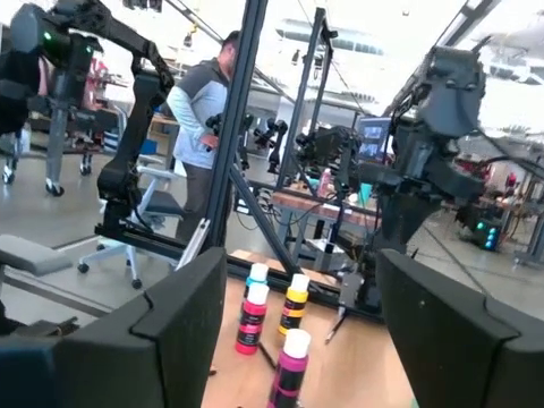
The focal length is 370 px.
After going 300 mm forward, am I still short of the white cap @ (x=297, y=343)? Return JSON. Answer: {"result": false}
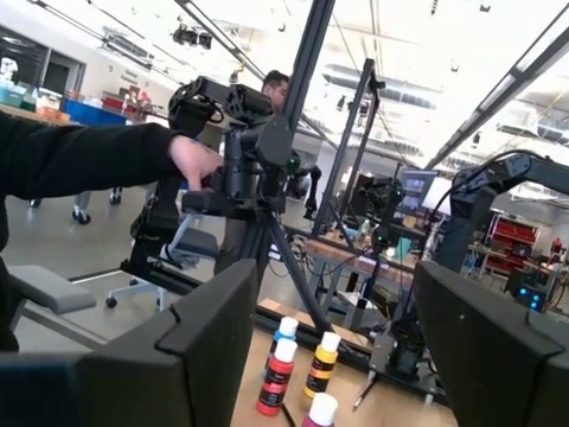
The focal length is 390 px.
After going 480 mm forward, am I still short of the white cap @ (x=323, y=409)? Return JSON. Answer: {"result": false}
